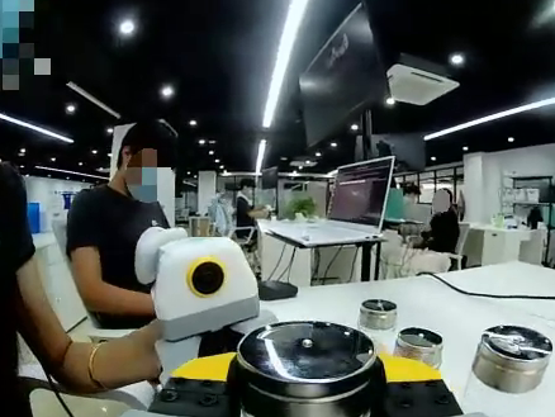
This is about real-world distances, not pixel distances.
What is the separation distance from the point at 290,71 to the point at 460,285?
3.67m

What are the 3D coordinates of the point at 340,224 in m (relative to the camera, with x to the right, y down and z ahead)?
(0.231, 0.059, 0.968)

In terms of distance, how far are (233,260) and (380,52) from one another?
713 millimetres

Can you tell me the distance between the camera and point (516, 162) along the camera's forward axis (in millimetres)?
3812

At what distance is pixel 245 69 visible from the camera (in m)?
3.44

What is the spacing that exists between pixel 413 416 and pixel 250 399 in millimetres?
59

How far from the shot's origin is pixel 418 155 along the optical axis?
1.91 meters

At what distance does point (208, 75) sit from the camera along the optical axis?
3.58m

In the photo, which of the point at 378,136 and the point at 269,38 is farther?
the point at 269,38

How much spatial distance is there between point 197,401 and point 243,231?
3804 millimetres

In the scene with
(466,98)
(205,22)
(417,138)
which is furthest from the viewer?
(466,98)

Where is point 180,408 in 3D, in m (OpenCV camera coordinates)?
(-0.031, 0.057, 0.058)

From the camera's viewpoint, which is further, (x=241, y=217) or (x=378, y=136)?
(x=241, y=217)

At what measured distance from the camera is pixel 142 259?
0.18 m

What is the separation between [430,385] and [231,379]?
0.07 meters

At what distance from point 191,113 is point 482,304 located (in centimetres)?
542.6

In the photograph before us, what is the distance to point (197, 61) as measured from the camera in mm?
3194

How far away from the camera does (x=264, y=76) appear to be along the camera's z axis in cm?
367.0

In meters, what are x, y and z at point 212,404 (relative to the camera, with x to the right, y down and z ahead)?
(-0.022, 0.058, 0.063)

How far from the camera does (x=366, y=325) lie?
10.59 inches

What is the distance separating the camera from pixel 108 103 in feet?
13.17

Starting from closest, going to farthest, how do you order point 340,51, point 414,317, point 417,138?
point 414,317 < point 340,51 < point 417,138

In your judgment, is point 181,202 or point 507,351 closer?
point 507,351
